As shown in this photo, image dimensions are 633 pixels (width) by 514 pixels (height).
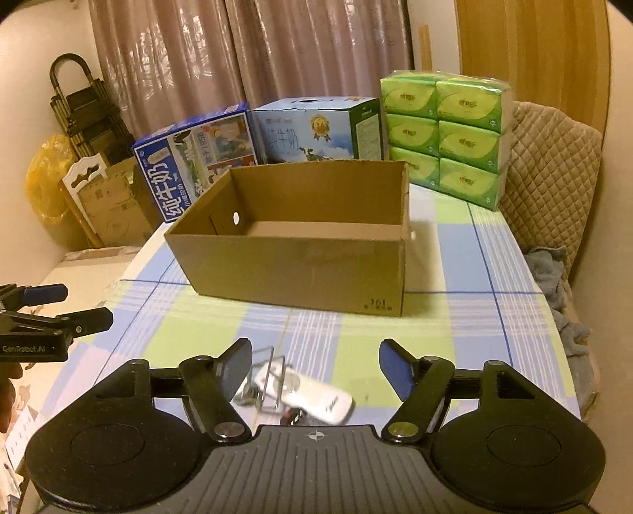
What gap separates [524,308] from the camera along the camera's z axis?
345 millimetres

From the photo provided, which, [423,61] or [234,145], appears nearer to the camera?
[234,145]

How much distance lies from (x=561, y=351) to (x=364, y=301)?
0.285 meters

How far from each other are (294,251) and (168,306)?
10.90 inches

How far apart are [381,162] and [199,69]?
4.863 ft

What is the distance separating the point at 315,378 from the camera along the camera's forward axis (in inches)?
13.19

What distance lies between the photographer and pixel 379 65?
1.184 m

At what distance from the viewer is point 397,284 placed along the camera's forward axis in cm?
33.8

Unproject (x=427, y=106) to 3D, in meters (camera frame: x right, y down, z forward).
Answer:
(0.216, -0.328, 0.481)

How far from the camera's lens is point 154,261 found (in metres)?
0.574

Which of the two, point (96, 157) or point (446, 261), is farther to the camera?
point (96, 157)

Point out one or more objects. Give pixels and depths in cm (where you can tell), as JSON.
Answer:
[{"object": "quilted chair", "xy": [550, 166], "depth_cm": 55.6}, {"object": "wire clip", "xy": [269, 380]}]

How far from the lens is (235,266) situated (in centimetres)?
39.0

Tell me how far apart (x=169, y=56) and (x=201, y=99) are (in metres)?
0.370

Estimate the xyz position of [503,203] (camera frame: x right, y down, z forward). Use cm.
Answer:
(49.0, -18.5, 65.0)

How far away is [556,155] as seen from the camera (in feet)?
1.746

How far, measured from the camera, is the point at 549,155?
21.25 inches

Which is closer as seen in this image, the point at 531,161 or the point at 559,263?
the point at 531,161
